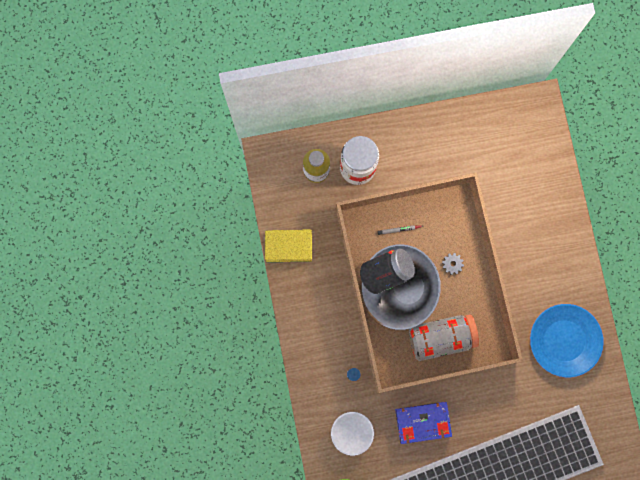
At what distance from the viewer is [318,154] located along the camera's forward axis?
2104mm

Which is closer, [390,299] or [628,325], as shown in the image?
[390,299]

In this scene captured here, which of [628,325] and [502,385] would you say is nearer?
[502,385]

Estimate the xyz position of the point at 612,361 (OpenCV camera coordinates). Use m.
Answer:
(0.616, 0.256, 2.168)

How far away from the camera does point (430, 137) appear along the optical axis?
2.233m

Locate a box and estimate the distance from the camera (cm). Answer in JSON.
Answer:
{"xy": [423, 422], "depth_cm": 211.8}

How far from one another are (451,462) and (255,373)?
3.160ft

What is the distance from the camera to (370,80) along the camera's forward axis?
2.114m

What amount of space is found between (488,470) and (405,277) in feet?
1.436

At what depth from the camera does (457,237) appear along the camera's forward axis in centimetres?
220.0

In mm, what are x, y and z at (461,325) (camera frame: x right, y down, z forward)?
(289, 175, 2104)

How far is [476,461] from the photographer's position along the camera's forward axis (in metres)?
2.122

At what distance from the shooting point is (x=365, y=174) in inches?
83.09

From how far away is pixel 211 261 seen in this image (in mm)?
3014

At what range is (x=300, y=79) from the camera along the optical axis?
79.23 inches

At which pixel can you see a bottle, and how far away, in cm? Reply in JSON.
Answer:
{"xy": [316, 165], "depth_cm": 210.2}

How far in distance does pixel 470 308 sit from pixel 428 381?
196 millimetres

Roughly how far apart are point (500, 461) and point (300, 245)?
23.97 inches
